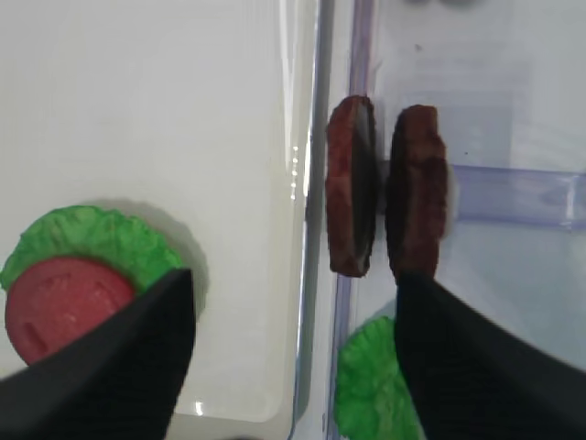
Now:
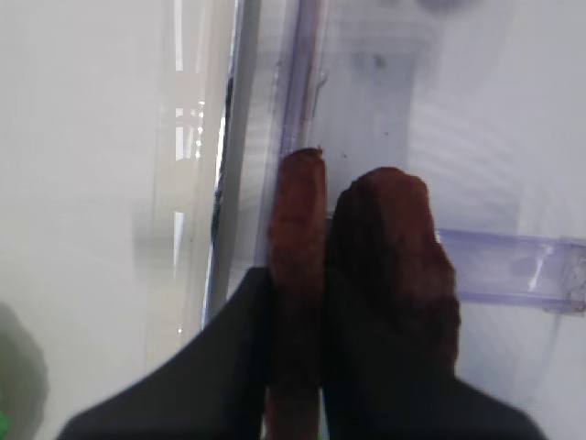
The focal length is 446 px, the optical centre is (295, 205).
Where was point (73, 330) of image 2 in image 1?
[220, 243]
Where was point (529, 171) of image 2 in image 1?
[547, 119]
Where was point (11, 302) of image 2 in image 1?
[184, 223]
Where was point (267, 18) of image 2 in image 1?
[337, 29]
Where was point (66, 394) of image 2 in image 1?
[215, 288]
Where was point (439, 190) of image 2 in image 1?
[472, 137]
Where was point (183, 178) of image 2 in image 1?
[286, 138]
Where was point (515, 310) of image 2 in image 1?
[549, 233]
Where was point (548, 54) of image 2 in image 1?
[550, 29]
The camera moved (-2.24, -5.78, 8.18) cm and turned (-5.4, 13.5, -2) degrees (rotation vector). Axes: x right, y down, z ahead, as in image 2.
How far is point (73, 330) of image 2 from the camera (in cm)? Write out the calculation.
Match in image 1: (220, 243)
Lens distortion: small
Without the rotation = (220, 243) rotated by (5.4, -13.5, 2) degrees = (105, 197)
Parallax in y = 197 − 330 = -133 px
Pixels from centre = 197 − 205 = -8 px
Depth = (focal length × move down − pixels from centre × move ahead) ÷ parallax = (446 × (-5.78) − (-8) × 8.18) ÷ (-133) = (-2577.88 − (-65.44)) ÷ (-133) = -2512.44 ÷ (-133) = 18.9 cm
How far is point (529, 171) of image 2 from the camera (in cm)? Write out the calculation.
Match in image 1: (547, 119)
Lens distortion: small
Without the rotation = (547, 119) rotated by (5.4, -13.5, 2) degrees = (429, 91)
Parallax in x = 429 − 529 = -100 px
Pixels from centre = 429 − 295 = 134 px
Depth = (focal length × move right − pixels from centre × move ahead) ÷ parallax = (446 × (-2.24) − 134 × 8.18) ÷ (-100) = (-999.04 − 1096.12) ÷ (-100) = -2095.16 ÷ (-100) = 21.0 cm
